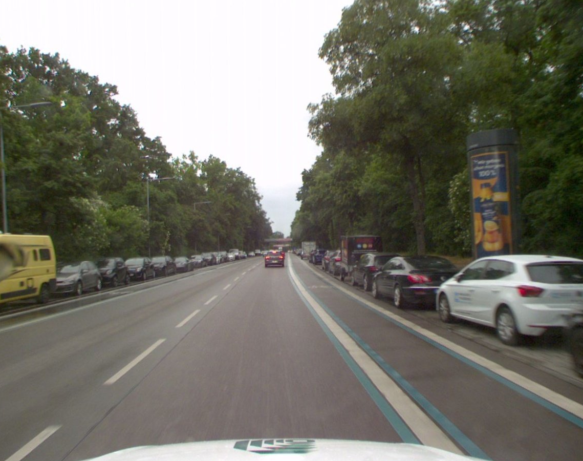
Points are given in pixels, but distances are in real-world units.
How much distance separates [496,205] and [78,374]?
12.8m

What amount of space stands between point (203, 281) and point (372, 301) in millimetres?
13192

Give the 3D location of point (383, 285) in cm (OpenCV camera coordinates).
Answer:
(274, 166, 1513)

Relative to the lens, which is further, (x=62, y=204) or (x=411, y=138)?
(x=62, y=204)

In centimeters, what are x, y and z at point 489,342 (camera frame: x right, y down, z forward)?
(324, 183, 830)

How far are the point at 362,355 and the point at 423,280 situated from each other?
5.90m

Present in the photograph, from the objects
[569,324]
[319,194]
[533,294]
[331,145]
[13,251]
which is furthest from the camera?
[319,194]

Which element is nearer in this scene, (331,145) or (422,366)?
(422,366)

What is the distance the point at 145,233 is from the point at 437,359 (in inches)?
1511

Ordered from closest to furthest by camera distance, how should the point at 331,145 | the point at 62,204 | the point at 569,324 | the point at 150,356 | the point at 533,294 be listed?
1. the point at 569,324
2. the point at 150,356
3. the point at 533,294
4. the point at 331,145
5. the point at 62,204

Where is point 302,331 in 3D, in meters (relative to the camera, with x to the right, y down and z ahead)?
(0.19, 1.88, 9.28)

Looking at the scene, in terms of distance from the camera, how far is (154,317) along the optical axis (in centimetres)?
1164

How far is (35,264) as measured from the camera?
55.0 ft

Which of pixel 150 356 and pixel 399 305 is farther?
pixel 399 305

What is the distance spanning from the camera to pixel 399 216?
43603 millimetres

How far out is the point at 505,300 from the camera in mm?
8156

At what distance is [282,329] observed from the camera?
9614 millimetres

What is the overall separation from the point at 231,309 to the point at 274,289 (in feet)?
22.3

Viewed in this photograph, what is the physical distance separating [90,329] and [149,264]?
21.6 metres

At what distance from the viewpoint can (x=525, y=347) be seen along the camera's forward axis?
7.76 metres

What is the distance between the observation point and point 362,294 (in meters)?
17.3

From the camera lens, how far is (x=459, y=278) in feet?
32.9

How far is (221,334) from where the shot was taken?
9.00m
